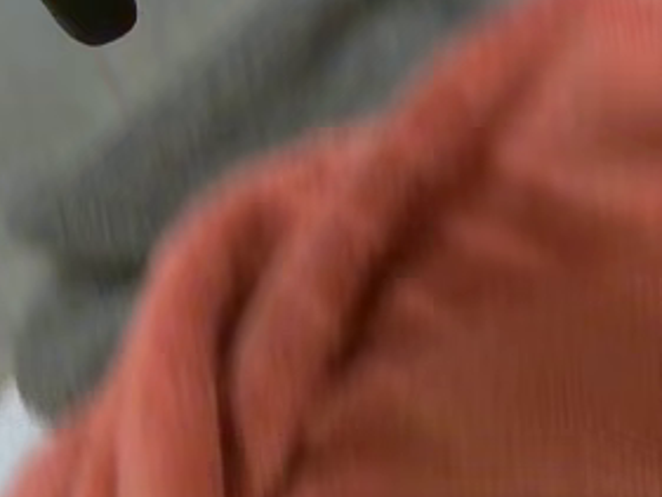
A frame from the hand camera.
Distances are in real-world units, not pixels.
Quick check: how far is the spot at pixel (83, 312) from the spot at pixel (107, 227)? Say it as you would aloud.
four centimetres

Which one is deeper in the image, the spot at pixel (3, 3) or the spot at pixel (107, 227)?
the spot at pixel (3, 3)

Camera distance of the spot at pixel (97, 206)? Say it as you would aloud.
thirty-four centimetres

